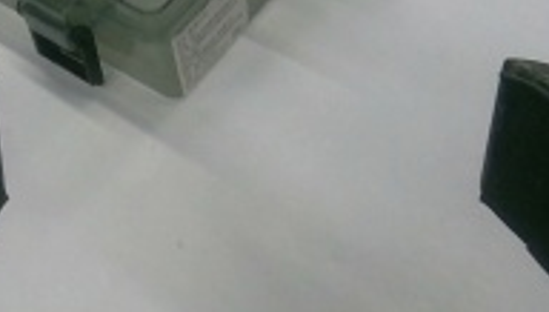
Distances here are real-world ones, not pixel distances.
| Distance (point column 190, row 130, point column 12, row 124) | 57mm |
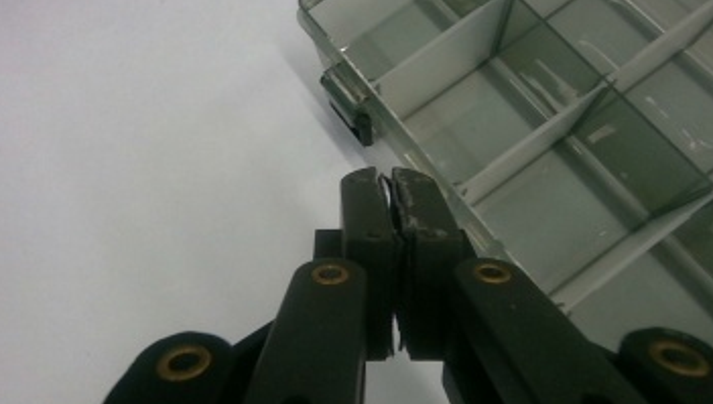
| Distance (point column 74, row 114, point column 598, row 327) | 256mm |
